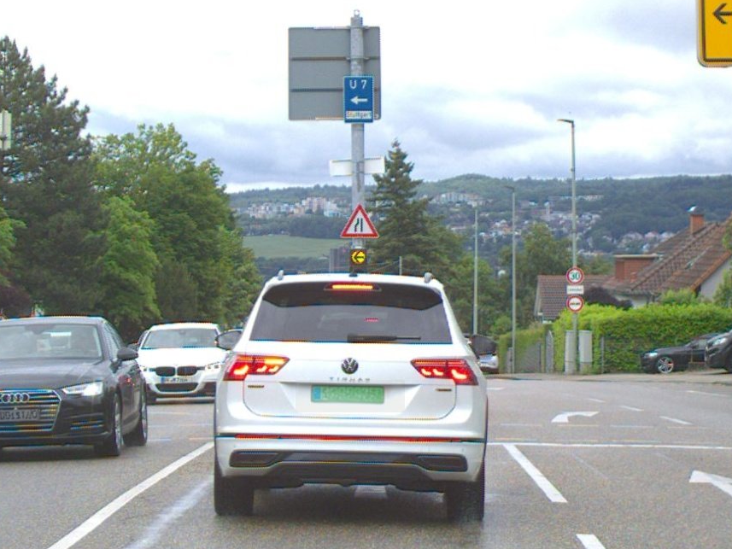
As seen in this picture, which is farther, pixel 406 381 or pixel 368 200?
pixel 368 200

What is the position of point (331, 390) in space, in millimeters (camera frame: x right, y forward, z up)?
(-218, 18702, -735)

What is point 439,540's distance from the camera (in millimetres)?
18228

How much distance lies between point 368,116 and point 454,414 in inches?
1742

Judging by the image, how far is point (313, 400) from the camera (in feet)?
61.3

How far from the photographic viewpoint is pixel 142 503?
21.0 m

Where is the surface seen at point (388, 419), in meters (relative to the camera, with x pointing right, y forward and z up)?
(0.14, 18.68, -0.92)

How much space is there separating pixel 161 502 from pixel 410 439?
310 centimetres

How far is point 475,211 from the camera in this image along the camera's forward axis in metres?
63.2

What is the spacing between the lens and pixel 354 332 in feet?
61.4

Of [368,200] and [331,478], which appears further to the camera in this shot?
[368,200]

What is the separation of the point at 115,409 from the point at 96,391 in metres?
0.27

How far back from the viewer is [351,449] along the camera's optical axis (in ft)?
60.8

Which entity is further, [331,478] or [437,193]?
[437,193]

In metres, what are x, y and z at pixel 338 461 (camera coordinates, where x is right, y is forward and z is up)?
(-0.17, 18.62, -1.18)

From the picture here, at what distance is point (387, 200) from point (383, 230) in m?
0.72

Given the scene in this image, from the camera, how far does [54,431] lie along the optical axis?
93.6 feet

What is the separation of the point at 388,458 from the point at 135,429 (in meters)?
10.4

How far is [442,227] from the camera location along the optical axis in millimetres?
62991

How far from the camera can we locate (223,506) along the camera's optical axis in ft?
68.8

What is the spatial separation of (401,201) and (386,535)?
147ft
